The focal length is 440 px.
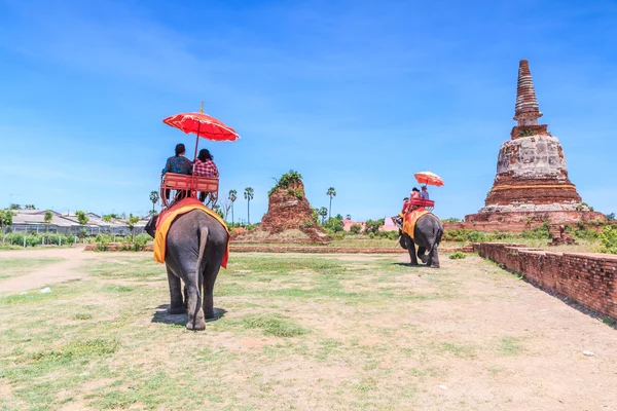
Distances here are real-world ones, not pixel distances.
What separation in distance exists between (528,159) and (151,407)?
3860cm

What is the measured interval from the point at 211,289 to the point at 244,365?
6.93 ft

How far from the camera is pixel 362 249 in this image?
76.1ft

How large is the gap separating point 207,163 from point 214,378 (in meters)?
3.57

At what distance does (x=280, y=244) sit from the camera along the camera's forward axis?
34.7 m

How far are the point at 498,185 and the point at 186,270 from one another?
36.5m

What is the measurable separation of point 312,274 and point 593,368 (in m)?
8.29

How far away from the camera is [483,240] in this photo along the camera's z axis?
26.9m

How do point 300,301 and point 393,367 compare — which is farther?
point 300,301

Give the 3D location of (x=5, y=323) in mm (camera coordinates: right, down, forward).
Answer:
(-3992, 1552, 5852)

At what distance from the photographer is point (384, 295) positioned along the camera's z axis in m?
8.20

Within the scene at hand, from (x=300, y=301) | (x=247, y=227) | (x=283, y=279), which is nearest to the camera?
(x=300, y=301)

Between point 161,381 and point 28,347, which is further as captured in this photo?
point 28,347

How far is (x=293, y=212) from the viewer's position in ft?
126

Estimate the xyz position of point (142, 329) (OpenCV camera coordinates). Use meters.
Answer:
(-2.06, 1.54, 5.51)

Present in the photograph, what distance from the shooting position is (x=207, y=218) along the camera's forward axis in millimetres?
5953

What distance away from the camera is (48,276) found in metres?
11.8

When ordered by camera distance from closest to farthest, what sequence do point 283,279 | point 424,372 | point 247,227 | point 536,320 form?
point 424,372
point 536,320
point 283,279
point 247,227

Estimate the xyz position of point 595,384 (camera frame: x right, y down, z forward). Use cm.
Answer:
(235, 147, 363)

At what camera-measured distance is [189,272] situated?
551 centimetres

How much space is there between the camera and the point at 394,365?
4121mm

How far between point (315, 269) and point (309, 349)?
346 inches

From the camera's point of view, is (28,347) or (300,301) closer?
(28,347)
